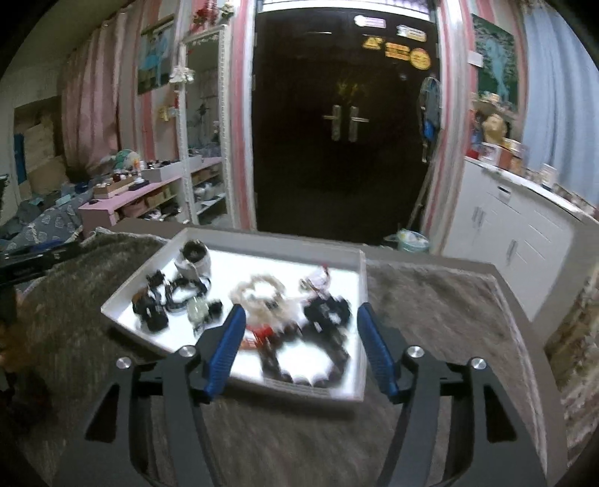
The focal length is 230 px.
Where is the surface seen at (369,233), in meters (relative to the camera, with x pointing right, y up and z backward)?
(0.579, 0.110, -1.868)

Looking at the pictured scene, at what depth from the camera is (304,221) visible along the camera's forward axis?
6.378ft

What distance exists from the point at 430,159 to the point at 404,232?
60.7 cm

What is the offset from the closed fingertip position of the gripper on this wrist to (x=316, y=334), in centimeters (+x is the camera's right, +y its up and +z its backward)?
(1.8, -6.3, -11.9)

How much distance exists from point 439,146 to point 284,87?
48.24 inches

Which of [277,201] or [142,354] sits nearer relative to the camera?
[142,354]

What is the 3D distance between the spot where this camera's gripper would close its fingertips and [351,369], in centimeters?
13.7

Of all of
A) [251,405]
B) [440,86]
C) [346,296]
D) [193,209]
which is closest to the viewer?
[251,405]

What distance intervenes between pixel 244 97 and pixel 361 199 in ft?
3.912

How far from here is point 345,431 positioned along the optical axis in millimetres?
156

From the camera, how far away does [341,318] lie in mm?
263

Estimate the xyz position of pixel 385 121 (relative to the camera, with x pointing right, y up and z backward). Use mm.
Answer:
(612, 895, -1408)

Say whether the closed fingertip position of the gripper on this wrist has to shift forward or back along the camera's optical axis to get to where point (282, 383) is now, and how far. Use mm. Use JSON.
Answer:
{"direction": "forward", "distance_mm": 62}

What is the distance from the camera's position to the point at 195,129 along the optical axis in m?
1.562

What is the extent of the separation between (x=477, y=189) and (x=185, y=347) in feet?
4.756

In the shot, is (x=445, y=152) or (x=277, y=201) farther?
(x=277, y=201)

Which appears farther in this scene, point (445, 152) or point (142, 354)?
point (445, 152)

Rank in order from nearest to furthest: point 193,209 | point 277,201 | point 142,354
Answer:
point 142,354 < point 193,209 < point 277,201

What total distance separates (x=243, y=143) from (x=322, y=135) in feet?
1.947

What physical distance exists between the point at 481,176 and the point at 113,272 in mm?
1556

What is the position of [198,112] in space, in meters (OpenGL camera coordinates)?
(-0.797, 1.048, -1.466)

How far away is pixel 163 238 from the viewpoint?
1.471ft

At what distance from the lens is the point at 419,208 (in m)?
1.658

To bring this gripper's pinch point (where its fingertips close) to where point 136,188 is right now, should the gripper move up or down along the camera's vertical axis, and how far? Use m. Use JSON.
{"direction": "up", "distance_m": 0.413}

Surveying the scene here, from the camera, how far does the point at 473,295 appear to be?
0.303 meters

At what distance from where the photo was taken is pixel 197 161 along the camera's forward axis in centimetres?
168.9

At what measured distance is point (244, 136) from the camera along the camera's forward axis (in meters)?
1.563
